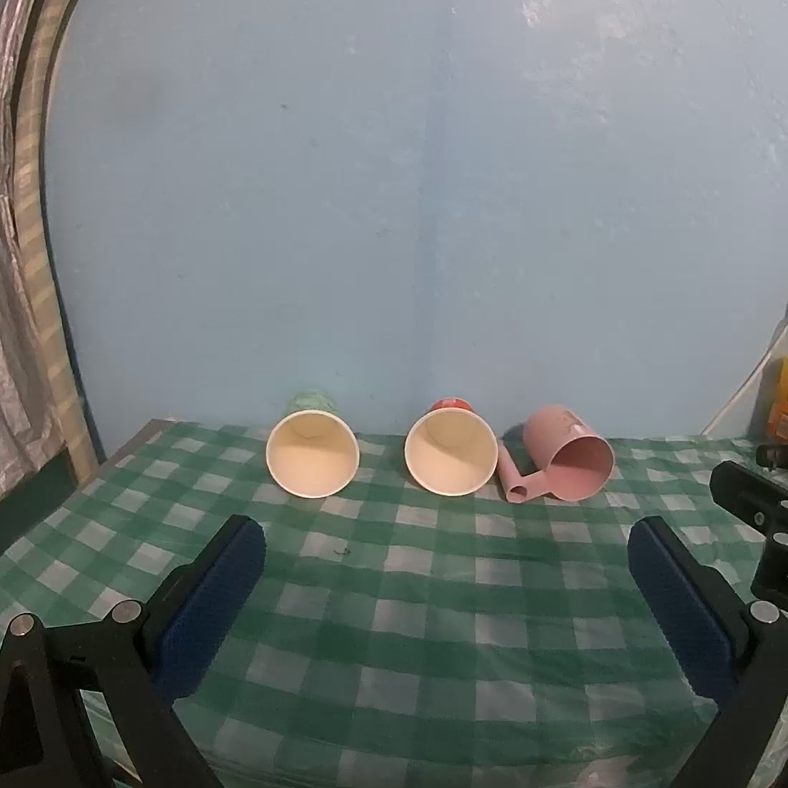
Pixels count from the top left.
**The green paper cup at column 312, row 453 doesn't move. Which way, right or left, does the handle need to travel in the image to reach it?**
left

**Is the red paper cup at column 451, row 450 less than 200 mm wide from edge to edge?**
yes

**I'm trying to figure out the layout here. Is the red paper cup at column 451, row 450 on the left or the right of the green paper cup at column 312, row 453 in the photo?**
right

